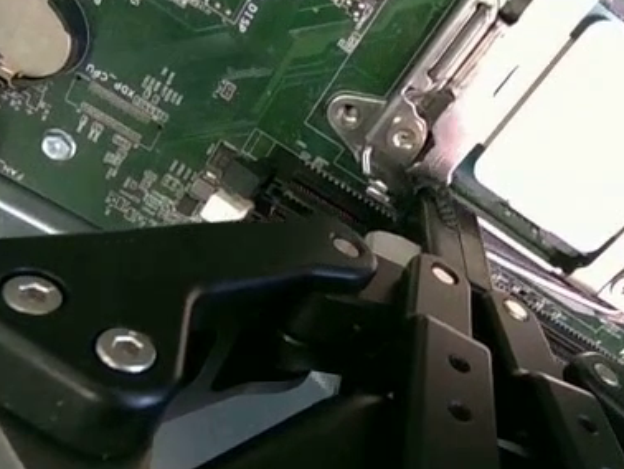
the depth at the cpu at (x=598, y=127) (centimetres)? Approx. 13.5 cm
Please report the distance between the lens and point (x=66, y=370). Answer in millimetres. Approx. 72 mm
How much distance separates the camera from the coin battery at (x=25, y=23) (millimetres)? Approx. 145 mm
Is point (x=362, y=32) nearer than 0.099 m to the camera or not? No
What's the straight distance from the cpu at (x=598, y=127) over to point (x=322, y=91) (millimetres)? Approx. 61 mm
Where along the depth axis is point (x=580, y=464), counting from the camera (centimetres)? Approx. 8.0 cm
